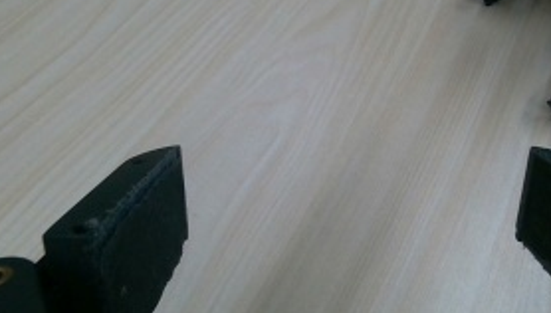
* **estimated depth of the spot at pixel (x=403, y=111) (cm):** 23.9
* **the spot at pixel (x=411, y=155) depth estimate (cm):** 22.6
* **closest to lens, the spot at pixel (x=302, y=74) or the spot at pixel (x=32, y=270):** spot at pixel (x=32, y=270)
